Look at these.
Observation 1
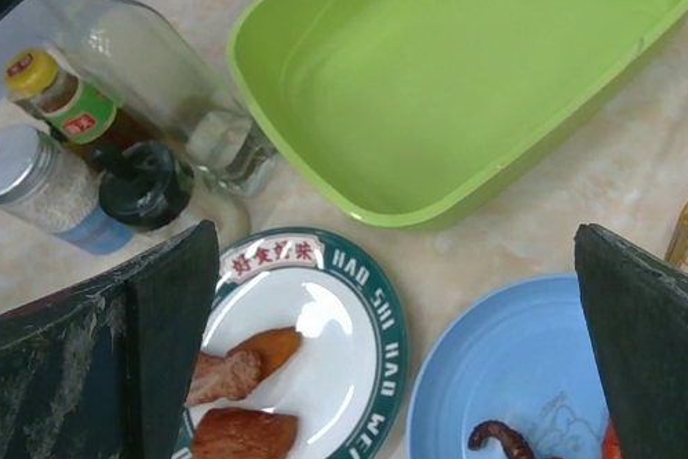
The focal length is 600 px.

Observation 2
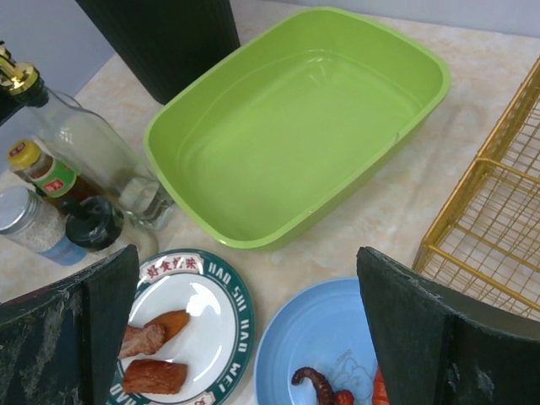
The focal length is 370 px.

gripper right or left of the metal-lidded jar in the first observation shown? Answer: right
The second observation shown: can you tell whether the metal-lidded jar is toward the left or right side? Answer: left
